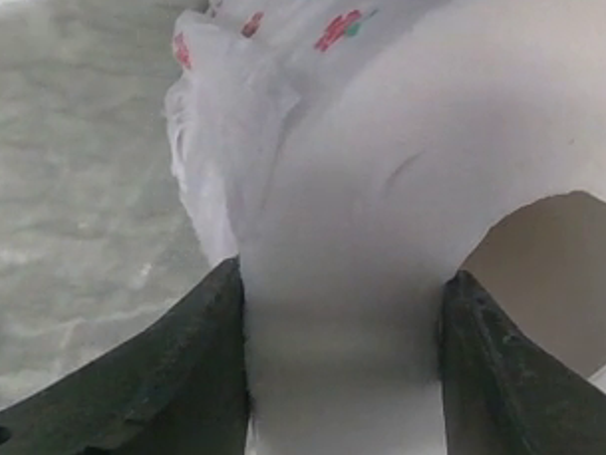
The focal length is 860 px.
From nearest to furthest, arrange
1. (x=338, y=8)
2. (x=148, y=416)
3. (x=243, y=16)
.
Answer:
(x=148, y=416) → (x=338, y=8) → (x=243, y=16)

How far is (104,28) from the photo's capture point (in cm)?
22.9

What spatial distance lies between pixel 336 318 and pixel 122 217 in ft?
0.439

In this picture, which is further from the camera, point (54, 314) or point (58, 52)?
point (54, 314)

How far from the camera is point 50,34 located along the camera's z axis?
0.227 m

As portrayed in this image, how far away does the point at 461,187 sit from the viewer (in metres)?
0.126

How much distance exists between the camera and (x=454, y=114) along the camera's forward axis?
121 mm

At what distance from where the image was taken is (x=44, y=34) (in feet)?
0.744

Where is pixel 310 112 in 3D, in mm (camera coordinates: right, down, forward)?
(1, -16, 119)

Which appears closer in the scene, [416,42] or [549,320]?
[416,42]

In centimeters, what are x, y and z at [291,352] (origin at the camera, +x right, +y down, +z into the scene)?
(-0.1, 1.9, 13.3)

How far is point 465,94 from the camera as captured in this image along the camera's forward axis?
0.120 m

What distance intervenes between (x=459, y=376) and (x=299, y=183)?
0.035 m

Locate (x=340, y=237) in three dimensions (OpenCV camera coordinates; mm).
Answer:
(6, 1, 126)

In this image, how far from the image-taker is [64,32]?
228 millimetres

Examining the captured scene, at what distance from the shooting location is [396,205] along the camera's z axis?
12.5cm

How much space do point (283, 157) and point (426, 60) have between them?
24 mm

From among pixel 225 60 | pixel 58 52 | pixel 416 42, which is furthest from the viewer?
pixel 58 52

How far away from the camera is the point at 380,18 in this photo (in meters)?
0.123

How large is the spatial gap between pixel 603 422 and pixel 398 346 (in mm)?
56

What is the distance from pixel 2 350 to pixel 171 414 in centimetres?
18.8
